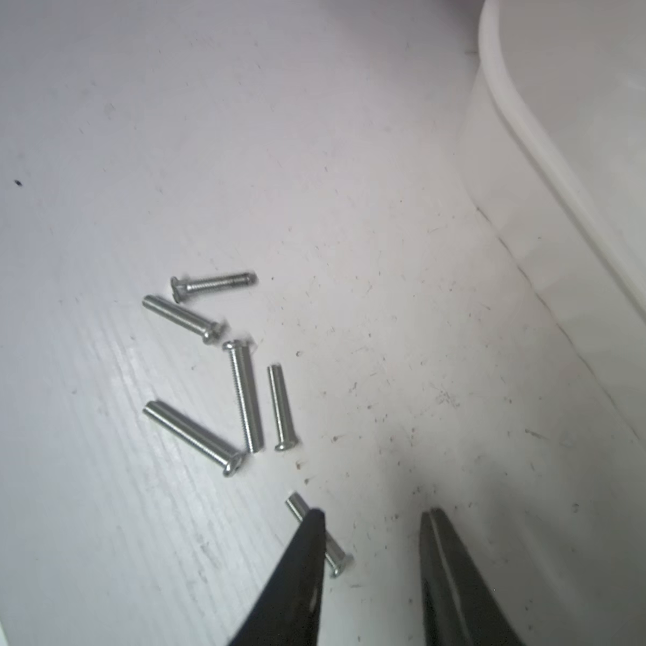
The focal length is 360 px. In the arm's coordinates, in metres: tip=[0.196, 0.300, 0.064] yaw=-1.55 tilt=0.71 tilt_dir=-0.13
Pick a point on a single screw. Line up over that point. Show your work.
Single screw: pixel (335, 555)
Where the gripper would land: (355, 486)
Error right in the picture ≈ -0.007 m
Error up in the picture ≈ -0.024 m
Picture right, in the arm's axes = (cos(yaw), sin(yaw)) = (cos(-1.55), sin(-1.55)) = (0.021, -1.000)
Picture up, in the arm's axes = (-sin(yaw), cos(yaw)) = (1.000, 0.021)
Move = error right × picture right + error up × picture up = -0.007 × (0.021, -1.000) + (-0.024) × (1.000, 0.021) = (-0.024, 0.006) m
Goal = tip + move = (0.196, 0.300) + (-0.024, 0.006) = (0.172, 0.306) m
Distance to move = √((-0.024)² + 0.006²) = 0.025 m
Lined up already (within 0.02 m)? 0.025 ≥ 0.02, so no
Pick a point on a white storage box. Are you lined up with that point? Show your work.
White storage box: pixel (552, 167)
Where the gripper would land: (355, 486)
Error right in the picture ≈ 0.053 m
Error up in the picture ≈ 0.096 m
Picture right, in the arm's axes = (cos(yaw), sin(yaw)) = (cos(-1.55), sin(-1.55)) = (0.021, -1.000)
Picture up, in the arm's axes = (-sin(yaw), cos(yaw)) = (1.000, 0.021)
Move = error right × picture right + error up × picture up = 0.053 × (0.021, -1.000) + 0.096 × (1.000, 0.021) = (0.097, -0.051) m
Goal = tip + move = (0.196, 0.300) + (0.097, -0.051) = (0.293, 0.249) m
Distance to move = √(0.097² + (-0.051)²) = 0.110 m
Lined up (within 0.02 m)? 0.110 ≥ 0.02, so no
